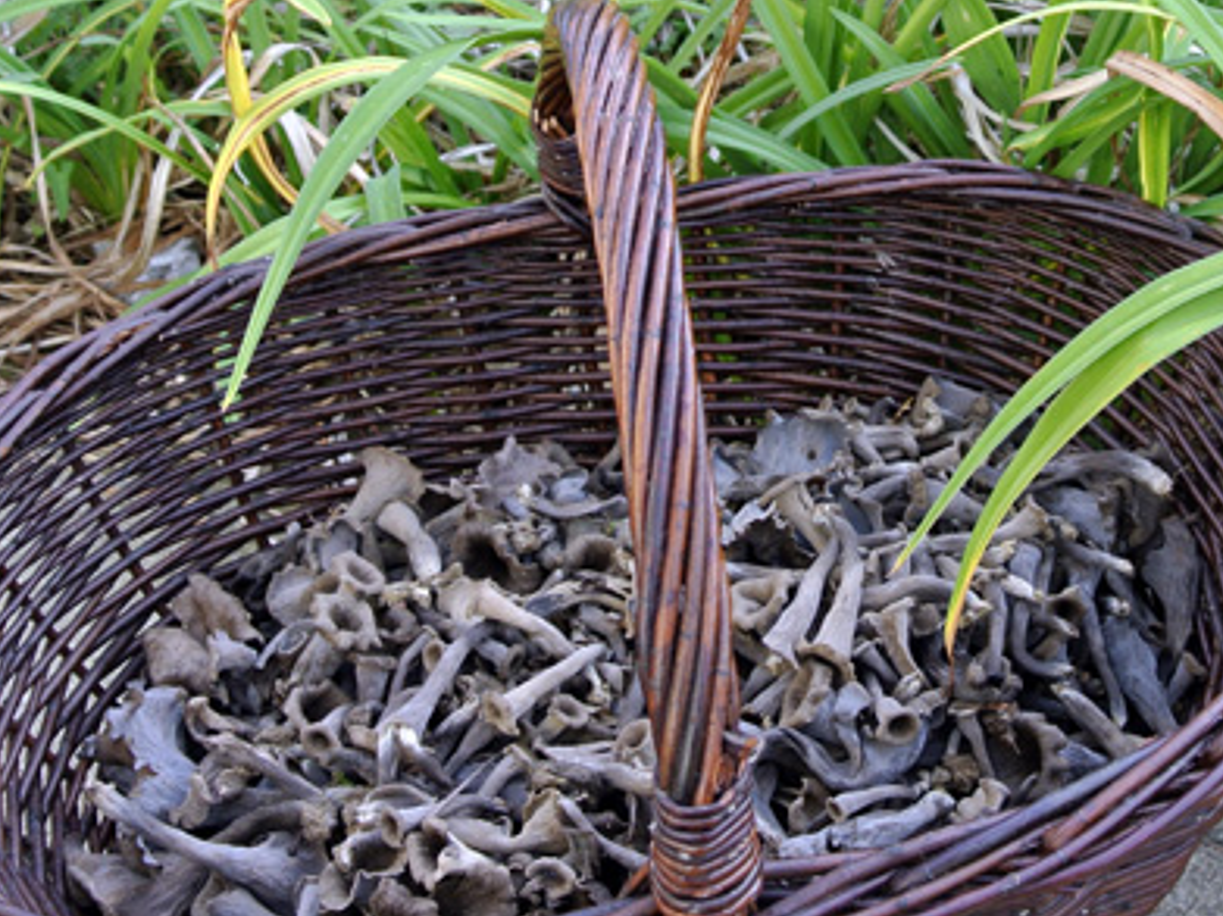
What is the true length of the pile of mushrooms, not its size in pixels?
[a] 37 centimeters
[b] 369 centimeters
[c] 172 centimeters
[d] 80 centimeters
Answer:
a
What is the depth value of the pile of mushrooms?
[a] 67 centimeters
[b] 36 centimeters
Answer:
a
